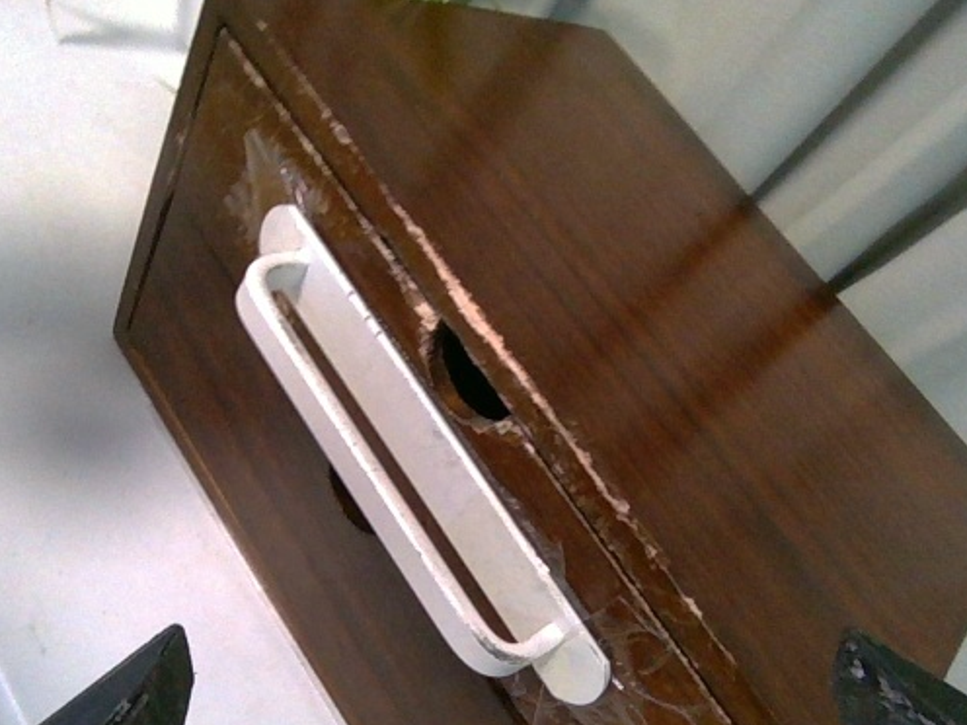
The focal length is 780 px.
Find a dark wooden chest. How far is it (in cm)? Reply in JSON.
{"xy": [687, 347], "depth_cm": 30.4}
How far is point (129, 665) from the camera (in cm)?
8.8
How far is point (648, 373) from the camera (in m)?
0.28
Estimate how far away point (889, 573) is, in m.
0.29
